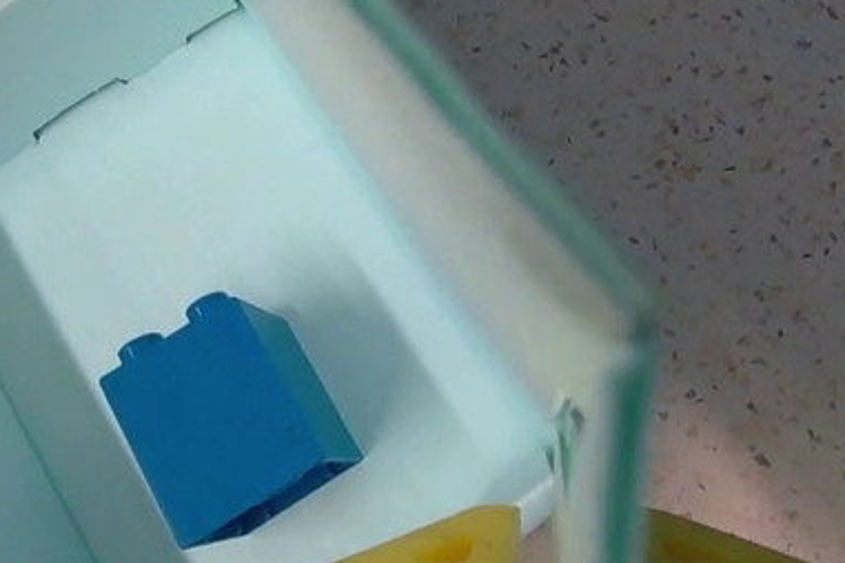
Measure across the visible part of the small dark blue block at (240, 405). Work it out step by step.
Real span: about 3.9 cm
Opposite edges: (140, 462), (312, 365)
Apparent span = sqrt((312 - 140)^2 + (462 - 365)^2) = 197 px
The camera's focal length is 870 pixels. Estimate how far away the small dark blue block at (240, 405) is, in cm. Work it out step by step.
Distance = focal length * real span / apparent span = 870 * 3.9 / 197 = 17.2 cm
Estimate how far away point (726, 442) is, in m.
0.20
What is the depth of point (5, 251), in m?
0.21
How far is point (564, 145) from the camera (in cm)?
21.6
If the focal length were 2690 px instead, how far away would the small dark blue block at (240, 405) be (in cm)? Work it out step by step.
Distance = focal length * real span / apparent span = 2690 * 3.9 / 197 = 53.3 cm
